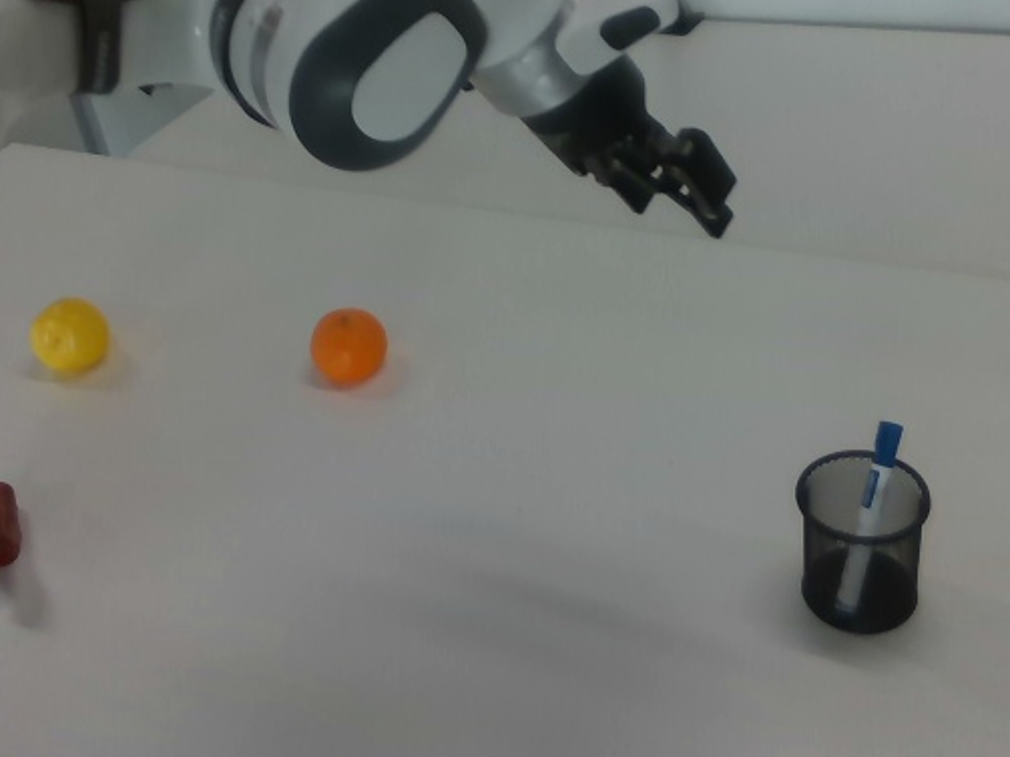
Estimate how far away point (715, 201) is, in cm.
75.4
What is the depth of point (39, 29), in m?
0.60
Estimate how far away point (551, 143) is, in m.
0.74
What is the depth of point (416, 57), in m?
0.60
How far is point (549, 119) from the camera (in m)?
0.71
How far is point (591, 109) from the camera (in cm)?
70.7
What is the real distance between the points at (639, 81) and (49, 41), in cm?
33.2
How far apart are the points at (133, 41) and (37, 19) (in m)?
0.06
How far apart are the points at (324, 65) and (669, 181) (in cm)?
26.3
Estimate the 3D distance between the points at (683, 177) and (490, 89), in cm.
13.3
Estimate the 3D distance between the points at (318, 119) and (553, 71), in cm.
14.2
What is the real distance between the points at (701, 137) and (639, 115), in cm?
3.9
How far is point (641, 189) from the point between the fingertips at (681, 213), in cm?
3.6
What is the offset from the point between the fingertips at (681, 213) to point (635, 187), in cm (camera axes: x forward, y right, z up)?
1.3, -3.0, 1.9
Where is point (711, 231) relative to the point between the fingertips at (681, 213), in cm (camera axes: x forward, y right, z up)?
-3.7, 1.4, -1.4
